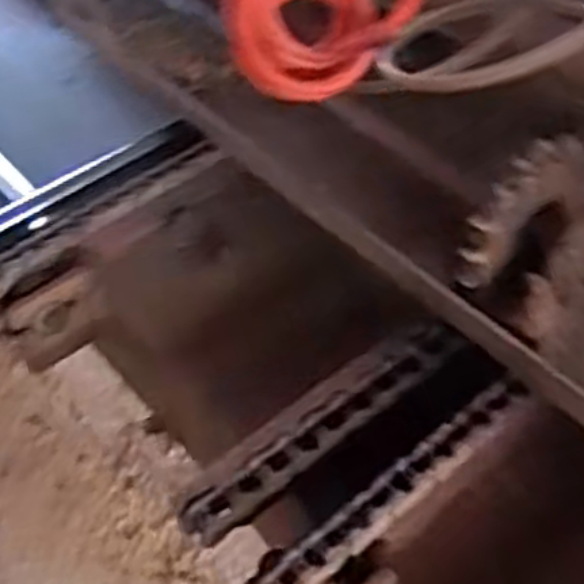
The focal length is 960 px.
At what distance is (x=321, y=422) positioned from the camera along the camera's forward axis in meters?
0.696

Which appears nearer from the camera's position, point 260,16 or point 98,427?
point 260,16

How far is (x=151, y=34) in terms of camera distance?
1.013 m

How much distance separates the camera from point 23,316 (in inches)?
32.63

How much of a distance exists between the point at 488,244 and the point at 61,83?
2.714ft

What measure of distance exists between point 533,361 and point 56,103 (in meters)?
0.917

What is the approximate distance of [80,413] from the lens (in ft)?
5.630

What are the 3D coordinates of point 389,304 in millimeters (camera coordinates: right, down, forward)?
(78, 9, 778)

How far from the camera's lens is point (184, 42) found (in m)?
0.970

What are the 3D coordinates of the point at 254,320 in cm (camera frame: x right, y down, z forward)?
(-3.3, 2.4, 83.3)

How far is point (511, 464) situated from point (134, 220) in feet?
1.295

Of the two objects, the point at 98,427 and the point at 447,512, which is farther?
the point at 98,427

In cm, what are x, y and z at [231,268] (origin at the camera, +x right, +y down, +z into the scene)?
(-5.5, -2.1, 86.8)

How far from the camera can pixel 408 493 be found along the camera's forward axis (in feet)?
2.084

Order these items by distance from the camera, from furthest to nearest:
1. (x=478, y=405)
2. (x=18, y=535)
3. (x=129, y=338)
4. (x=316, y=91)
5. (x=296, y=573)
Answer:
1. (x=18, y=535)
2. (x=129, y=338)
3. (x=316, y=91)
4. (x=478, y=405)
5. (x=296, y=573)

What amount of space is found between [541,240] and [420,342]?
11.6 cm

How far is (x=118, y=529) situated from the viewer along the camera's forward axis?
5.281 ft

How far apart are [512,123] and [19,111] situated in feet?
2.668

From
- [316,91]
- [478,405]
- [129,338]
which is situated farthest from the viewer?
[129,338]

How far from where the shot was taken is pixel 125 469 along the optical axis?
1.635 metres

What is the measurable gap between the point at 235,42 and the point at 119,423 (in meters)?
1.057

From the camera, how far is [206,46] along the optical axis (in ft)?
3.133
